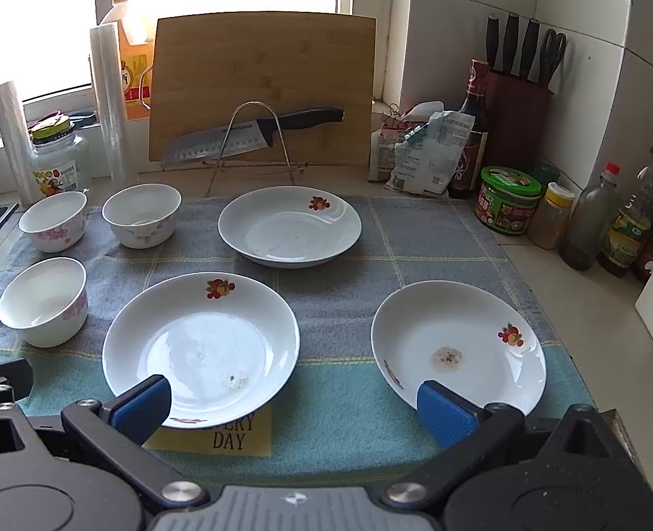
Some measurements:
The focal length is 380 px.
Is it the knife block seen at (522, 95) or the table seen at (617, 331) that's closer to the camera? The table is nearer the lens.
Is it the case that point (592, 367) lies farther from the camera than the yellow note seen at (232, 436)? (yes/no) yes
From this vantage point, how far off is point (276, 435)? The camera is 0.287 m from point (276, 435).
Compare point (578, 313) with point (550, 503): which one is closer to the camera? Point (550, 503) is the nearer one.
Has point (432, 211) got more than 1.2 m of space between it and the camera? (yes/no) no
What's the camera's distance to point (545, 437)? Depth: 0.077 m.
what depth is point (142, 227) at Maybe 0.422 m.
